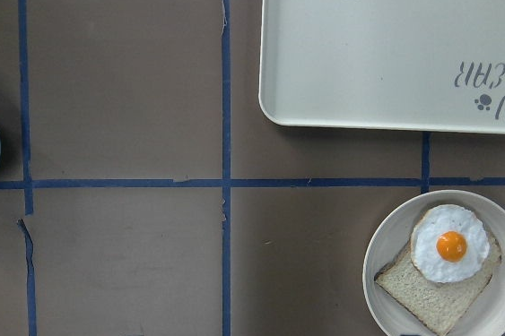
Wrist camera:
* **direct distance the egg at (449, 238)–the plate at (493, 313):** 0.116m
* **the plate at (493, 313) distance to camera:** 0.501m
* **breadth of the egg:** 0.090m
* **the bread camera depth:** 0.495m
